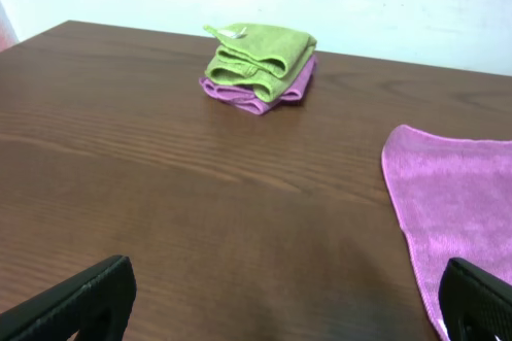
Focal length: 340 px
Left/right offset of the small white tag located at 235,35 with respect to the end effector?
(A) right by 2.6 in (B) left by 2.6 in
B
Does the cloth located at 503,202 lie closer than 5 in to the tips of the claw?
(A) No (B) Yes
A
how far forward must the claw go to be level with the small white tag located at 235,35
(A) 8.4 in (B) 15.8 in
B
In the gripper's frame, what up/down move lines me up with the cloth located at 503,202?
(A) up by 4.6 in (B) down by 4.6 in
B
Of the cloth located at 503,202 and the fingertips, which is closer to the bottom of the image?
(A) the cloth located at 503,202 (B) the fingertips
B
